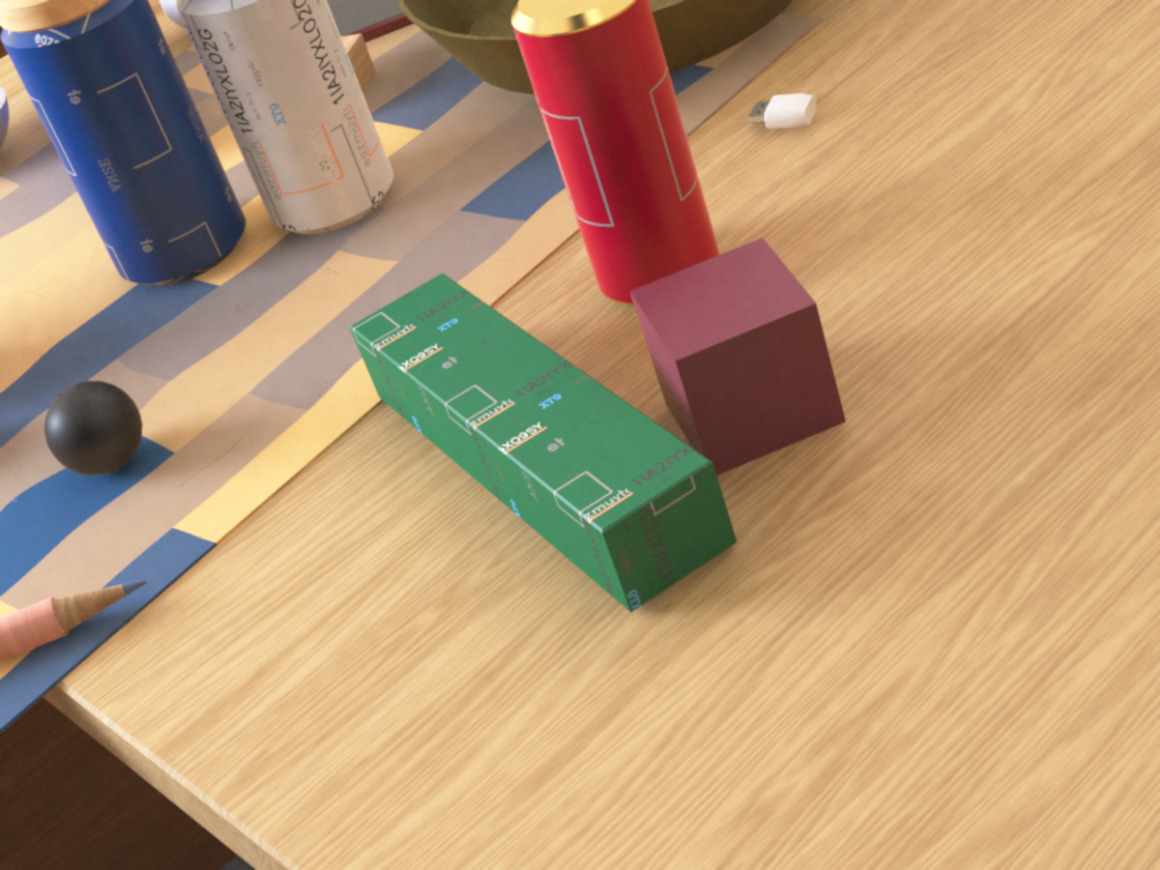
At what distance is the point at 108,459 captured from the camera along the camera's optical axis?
2.614ft

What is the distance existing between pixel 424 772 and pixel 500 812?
0.04 meters

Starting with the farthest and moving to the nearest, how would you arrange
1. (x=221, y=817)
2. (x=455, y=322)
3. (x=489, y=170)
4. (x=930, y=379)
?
1. (x=489, y=170)
2. (x=455, y=322)
3. (x=930, y=379)
4. (x=221, y=817)

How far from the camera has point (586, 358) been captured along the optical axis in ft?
2.58

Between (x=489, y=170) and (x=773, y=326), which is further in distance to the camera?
(x=489, y=170)

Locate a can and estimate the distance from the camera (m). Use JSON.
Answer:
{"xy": [617, 138], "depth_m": 0.751}

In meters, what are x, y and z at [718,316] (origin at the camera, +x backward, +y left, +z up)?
(-0.685, -0.049, 0.042)

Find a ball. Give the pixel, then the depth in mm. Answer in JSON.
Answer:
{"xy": [93, 427], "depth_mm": 789}

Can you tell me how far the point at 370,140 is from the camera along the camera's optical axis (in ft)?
3.02

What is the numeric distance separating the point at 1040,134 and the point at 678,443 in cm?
26.7

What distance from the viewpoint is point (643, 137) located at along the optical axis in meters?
0.75

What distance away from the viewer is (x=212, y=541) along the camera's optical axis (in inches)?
29.73

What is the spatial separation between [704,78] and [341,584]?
36.0 centimetres

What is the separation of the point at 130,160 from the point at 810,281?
1.062ft

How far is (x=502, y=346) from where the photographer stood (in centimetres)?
73.6

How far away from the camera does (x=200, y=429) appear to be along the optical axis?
82.3 cm

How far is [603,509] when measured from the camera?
2.100 ft

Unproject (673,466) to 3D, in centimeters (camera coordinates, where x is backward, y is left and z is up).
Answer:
(-64.8, -3.1, -1.1)

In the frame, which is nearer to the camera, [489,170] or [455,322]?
[455,322]
